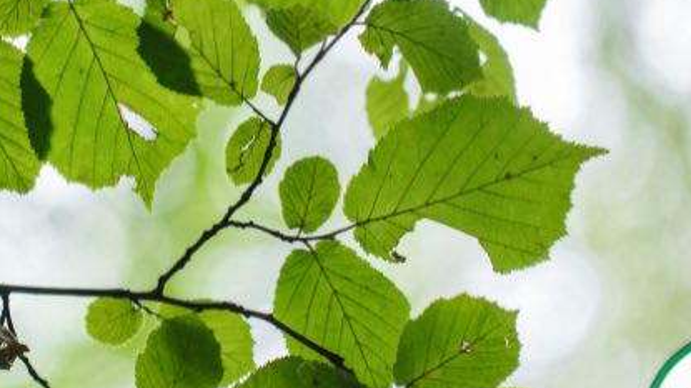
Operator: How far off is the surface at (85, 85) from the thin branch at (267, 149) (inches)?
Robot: 3.1
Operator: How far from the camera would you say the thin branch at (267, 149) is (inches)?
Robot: 17.5
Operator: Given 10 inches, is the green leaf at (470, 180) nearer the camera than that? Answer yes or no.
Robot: no
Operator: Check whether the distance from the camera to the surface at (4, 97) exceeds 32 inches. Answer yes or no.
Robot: no
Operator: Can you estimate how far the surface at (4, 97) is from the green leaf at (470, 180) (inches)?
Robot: 6.4
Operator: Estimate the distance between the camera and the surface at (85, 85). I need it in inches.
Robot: 19.2
